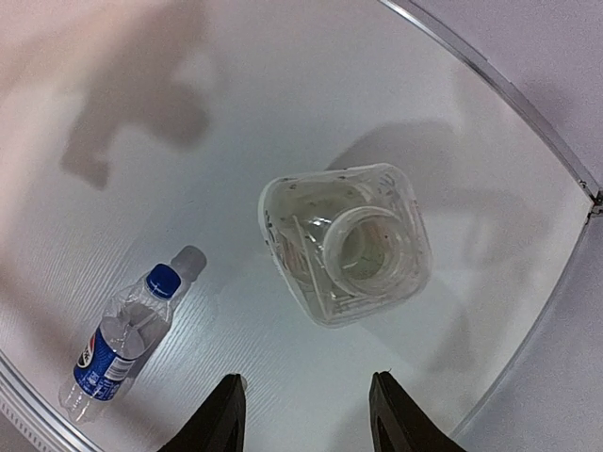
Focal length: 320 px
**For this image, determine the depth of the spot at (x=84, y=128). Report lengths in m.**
0.314 metres or so.

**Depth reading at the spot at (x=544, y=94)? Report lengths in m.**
The spot at (x=544, y=94) sits about 0.310 metres away.

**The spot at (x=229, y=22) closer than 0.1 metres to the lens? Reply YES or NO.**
NO

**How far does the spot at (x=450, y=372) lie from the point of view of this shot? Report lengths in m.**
It's about 0.327 metres away.

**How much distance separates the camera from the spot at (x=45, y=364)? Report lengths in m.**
Maybe 0.312 metres.

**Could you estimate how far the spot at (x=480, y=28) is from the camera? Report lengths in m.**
Approximately 0.299 metres.

